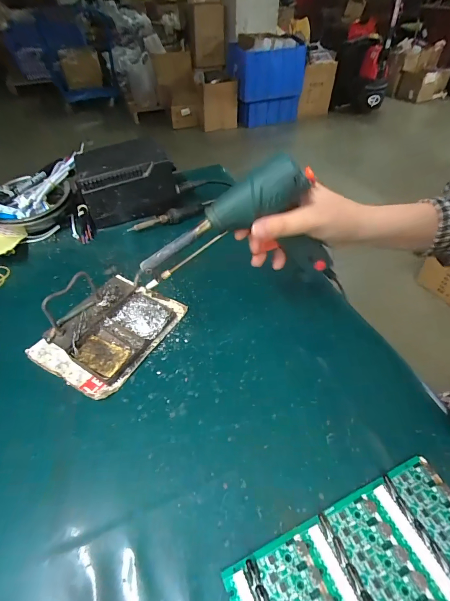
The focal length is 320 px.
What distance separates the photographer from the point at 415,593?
0.708 ft

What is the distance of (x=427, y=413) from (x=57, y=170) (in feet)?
1.966

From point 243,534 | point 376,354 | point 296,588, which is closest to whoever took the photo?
point 296,588

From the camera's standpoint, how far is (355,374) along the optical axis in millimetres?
337

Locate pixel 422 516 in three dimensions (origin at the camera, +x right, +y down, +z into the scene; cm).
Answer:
(15.3, 16.7, 24.5)

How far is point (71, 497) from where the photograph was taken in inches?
10.23

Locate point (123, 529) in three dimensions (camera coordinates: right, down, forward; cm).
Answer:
(-7.9, 17.8, 24.7)

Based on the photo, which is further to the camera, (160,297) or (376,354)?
(160,297)

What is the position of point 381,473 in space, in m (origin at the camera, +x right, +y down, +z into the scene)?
(0.133, 0.146, 0.269)

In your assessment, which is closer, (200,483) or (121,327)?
(200,483)

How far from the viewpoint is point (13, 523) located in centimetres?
25.1

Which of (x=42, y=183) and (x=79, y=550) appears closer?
(x=79, y=550)

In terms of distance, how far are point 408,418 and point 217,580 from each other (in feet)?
0.702

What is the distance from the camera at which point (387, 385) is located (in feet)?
1.072

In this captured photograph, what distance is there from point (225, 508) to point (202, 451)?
49 mm

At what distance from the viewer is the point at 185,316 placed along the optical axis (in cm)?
39.3

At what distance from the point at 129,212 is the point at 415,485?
501 mm

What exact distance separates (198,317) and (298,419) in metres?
0.166

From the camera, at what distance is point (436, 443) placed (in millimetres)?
283

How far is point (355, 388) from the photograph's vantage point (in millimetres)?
325

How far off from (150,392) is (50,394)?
0.326ft

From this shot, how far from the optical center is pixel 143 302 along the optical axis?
1.310 feet

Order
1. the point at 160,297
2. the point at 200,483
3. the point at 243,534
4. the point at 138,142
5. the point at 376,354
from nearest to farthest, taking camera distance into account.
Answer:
the point at 243,534 < the point at 200,483 < the point at 376,354 < the point at 160,297 < the point at 138,142
